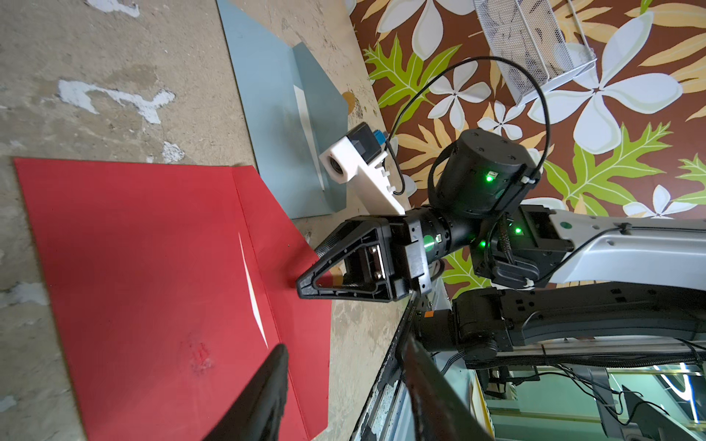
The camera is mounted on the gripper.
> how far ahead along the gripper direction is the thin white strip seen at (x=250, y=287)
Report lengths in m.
0.088 m ahead.
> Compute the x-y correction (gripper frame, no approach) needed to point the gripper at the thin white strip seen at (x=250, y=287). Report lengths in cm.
Shift 7.9 cm to the left and 4.7 cm down.
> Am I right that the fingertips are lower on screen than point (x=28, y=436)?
No.
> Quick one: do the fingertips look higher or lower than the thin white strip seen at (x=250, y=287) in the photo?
The fingertips are lower in the photo.
